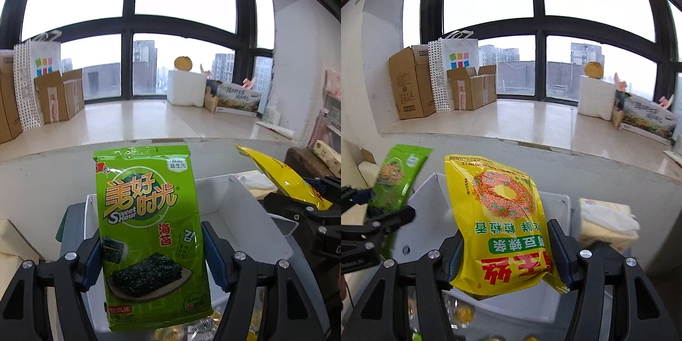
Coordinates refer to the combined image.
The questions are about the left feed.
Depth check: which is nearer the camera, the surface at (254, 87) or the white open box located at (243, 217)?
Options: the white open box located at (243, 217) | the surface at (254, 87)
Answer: the white open box located at (243, 217)
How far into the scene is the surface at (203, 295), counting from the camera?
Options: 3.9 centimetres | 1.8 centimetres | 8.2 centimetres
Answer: 8.2 centimetres
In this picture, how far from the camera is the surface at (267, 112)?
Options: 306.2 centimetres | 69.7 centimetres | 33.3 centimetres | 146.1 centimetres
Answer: 69.7 centimetres
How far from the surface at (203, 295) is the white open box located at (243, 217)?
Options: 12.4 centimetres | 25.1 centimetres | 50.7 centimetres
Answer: 25.1 centimetres
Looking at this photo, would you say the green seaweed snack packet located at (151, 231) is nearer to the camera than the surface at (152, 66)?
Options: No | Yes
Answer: Yes
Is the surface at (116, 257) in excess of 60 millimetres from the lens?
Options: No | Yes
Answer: Yes
